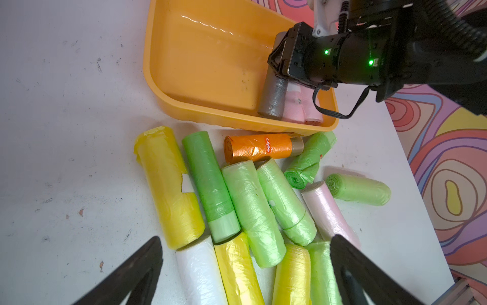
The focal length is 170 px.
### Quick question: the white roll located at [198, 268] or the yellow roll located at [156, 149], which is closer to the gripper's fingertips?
white roll

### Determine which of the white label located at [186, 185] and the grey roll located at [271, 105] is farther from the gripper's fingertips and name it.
grey roll

